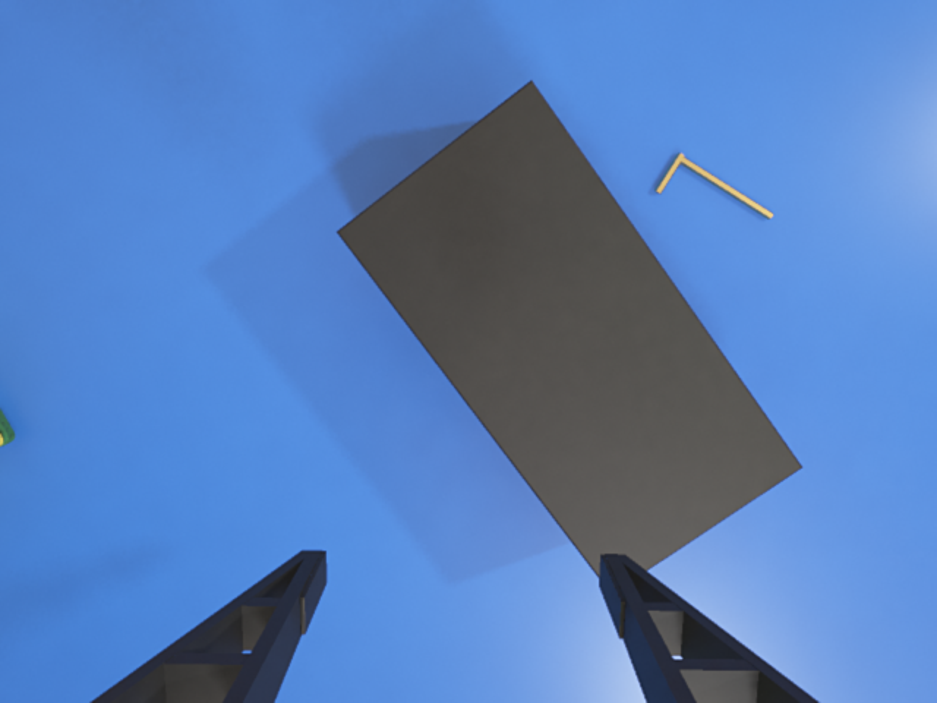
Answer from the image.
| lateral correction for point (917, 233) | right |
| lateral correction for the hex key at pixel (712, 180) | right |
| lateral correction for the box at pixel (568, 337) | right |
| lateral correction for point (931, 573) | right |
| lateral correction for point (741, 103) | right |
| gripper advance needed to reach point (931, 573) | 11.4cm |
